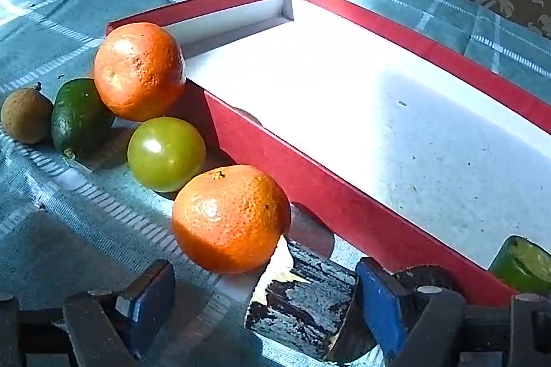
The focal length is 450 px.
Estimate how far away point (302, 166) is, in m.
0.187
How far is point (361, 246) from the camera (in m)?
0.189
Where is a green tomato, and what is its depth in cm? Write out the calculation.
Position in the image: (165, 153)
Edge pixels: (134, 178), (195, 127)
Size in the image = sqrt((195 - 134)^2 + (178 - 127)^2) = 80 px
True size: about 3.4 cm
Depth = focal length * true size / size in the image = 450 * 3.4 / 80 = 19.1 cm
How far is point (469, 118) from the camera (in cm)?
29.9
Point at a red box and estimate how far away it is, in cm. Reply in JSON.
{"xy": [329, 195], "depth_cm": 18.5}
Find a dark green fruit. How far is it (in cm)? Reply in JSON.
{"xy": [80, 116], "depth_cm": 19.6}
